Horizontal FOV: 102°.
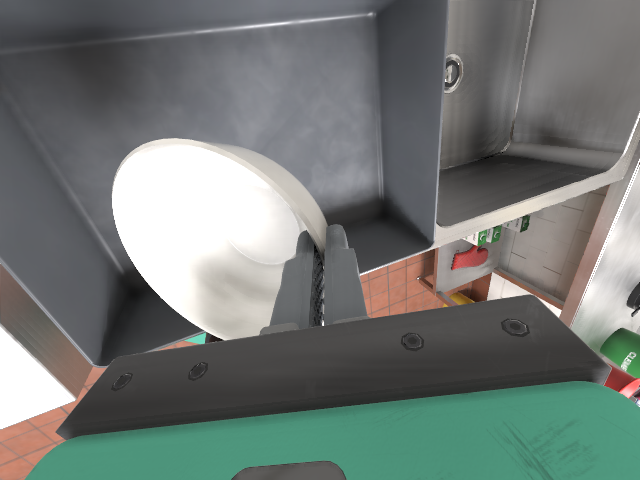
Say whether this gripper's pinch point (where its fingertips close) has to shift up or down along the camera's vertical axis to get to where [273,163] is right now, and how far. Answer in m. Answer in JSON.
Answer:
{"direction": "up", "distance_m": 0.042}

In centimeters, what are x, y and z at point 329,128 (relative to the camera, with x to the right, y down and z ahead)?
(1.3, -15.6, 36.3)

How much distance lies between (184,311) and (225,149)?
0.14 m

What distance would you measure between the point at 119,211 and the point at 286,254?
0.11m

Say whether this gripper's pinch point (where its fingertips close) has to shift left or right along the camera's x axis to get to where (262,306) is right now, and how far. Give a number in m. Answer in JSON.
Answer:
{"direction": "left", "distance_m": 0.049}

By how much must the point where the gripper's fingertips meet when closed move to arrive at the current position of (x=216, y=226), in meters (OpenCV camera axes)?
(-0.086, -0.012, 0.056)

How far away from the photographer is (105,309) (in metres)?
0.30

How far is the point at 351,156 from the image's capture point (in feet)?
1.28

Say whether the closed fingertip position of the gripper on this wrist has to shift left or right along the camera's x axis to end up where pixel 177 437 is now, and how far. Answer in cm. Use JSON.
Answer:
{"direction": "left", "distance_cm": 2.9}

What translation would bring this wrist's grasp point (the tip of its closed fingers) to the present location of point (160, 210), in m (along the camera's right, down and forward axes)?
(-0.115, -0.022, 0.030)

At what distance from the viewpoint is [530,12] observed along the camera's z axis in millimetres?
704

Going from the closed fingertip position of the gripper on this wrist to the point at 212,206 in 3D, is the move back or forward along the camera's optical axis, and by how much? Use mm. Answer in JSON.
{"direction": "forward", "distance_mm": 45}

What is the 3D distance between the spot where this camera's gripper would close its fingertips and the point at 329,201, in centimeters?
26.4

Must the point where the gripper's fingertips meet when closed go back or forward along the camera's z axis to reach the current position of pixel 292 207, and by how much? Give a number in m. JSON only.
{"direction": "back", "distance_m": 0.037}

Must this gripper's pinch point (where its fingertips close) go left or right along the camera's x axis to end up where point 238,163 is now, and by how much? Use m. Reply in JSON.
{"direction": "left", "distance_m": 0.038}

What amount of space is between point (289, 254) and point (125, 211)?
11.0 centimetres

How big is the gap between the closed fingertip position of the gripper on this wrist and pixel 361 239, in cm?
26.5

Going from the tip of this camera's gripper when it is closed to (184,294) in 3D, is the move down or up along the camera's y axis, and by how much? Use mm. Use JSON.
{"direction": "down", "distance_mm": 41}

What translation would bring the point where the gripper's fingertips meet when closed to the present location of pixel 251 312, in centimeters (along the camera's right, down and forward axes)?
(-5.8, 5.7, 5.6)

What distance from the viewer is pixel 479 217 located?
1.788ft
